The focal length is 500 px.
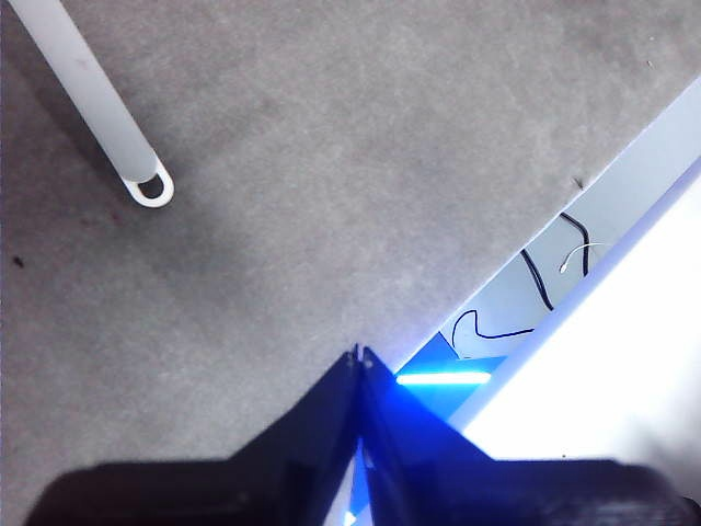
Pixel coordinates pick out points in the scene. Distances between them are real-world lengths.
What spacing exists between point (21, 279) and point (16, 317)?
0.016m

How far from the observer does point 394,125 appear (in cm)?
28.6

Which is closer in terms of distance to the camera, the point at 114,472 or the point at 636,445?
the point at 114,472

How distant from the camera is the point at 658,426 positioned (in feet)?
1.059

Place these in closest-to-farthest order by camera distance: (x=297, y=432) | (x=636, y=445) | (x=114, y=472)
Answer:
(x=114, y=472) < (x=297, y=432) < (x=636, y=445)

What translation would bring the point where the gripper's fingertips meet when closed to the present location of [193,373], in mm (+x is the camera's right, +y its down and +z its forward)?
(-76, 24, 97)

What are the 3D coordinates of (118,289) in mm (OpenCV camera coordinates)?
(-107, 12, 223)

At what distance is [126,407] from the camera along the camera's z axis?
0.218 meters

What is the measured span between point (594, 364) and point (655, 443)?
0.069 metres

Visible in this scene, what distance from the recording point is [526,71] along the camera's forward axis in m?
0.325

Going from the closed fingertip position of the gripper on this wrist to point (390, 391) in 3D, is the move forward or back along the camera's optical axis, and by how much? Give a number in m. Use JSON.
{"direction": "back", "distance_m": 0.030}

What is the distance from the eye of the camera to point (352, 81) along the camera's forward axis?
280mm

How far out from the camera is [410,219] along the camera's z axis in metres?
0.281

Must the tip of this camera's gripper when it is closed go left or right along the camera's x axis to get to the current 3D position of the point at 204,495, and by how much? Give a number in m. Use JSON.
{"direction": "left", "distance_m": 0.016}

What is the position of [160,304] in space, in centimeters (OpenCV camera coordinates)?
(-9.1, 1.9, 22.9)

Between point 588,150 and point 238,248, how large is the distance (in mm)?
242

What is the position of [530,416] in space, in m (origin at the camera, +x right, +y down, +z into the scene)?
(0.100, 0.089, 0.291)

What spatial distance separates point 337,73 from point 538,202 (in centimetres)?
14.6

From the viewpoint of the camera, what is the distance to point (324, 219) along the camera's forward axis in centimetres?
26.3

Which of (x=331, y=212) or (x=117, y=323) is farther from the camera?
(x=331, y=212)

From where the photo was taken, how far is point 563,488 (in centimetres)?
5.3

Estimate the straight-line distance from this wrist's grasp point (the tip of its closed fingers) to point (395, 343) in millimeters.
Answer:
137

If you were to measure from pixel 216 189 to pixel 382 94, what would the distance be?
0.111 meters

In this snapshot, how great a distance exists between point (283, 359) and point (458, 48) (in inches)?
8.48

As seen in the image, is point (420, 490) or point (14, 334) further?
point (14, 334)

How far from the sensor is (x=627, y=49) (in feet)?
1.185

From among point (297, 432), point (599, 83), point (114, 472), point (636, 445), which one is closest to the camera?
point (114, 472)
